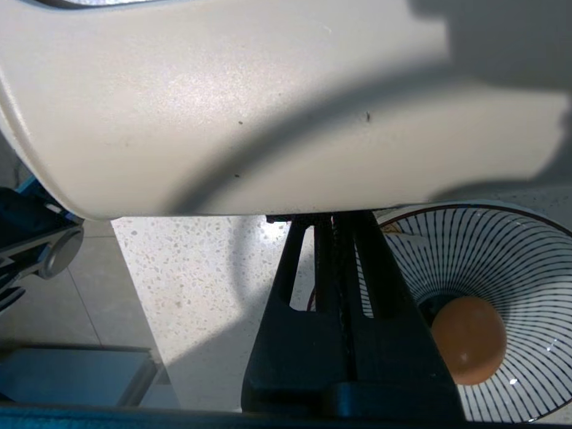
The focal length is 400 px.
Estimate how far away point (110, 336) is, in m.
1.700
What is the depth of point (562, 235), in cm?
19.4
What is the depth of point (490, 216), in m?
0.205
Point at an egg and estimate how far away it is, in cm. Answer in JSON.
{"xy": [469, 332], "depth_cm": 21.1}
